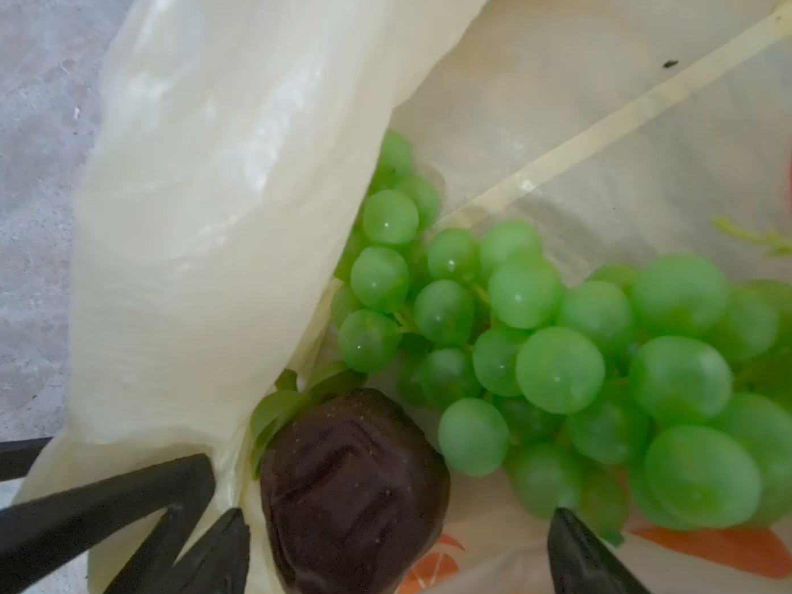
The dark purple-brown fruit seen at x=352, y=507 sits 0.5 in from the gripper's fingertips.
